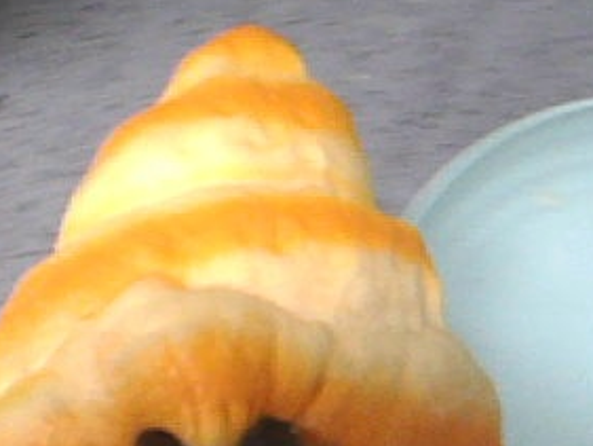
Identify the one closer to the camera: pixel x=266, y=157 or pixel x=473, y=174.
pixel x=266, y=157

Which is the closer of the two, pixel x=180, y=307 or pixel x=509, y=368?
pixel x=180, y=307

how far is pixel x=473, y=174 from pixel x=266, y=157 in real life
158 mm

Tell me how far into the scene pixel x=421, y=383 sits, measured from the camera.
127 mm

